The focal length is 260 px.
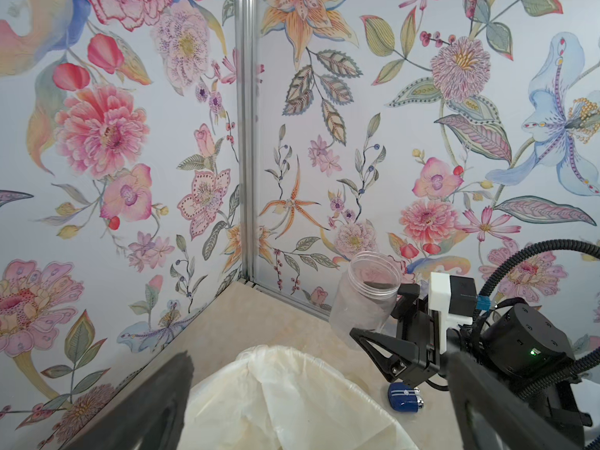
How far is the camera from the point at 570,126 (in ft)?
1.319

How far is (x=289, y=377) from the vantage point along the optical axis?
0.320m

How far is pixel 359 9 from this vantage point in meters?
0.477

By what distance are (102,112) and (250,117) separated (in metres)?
0.319

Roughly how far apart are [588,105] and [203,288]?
2.858ft

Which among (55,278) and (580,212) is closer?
(55,278)

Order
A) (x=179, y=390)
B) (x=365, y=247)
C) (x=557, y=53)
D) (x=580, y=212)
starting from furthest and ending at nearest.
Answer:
(x=365, y=247), (x=580, y=212), (x=557, y=53), (x=179, y=390)

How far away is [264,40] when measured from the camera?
581 mm

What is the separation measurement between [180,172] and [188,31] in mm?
238

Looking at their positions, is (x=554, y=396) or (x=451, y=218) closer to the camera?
(x=554, y=396)

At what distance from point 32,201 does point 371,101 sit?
55.9 cm

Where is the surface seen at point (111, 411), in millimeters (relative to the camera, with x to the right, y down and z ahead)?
(-48, 45, 72)

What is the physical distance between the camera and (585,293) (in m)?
0.488

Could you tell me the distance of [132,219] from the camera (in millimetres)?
488

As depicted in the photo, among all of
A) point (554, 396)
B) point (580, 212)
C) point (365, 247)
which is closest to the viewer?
point (554, 396)

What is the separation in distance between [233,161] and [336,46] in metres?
0.350

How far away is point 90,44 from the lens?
364 millimetres

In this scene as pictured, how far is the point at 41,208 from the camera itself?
370mm

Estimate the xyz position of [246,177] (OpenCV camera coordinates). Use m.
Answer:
(-0.143, -0.124, 0.728)

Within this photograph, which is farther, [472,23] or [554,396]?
[472,23]

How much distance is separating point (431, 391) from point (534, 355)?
1.343ft

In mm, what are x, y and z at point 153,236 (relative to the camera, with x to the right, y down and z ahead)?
(-283, 21, 535)

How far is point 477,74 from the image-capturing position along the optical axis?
43.3 centimetres
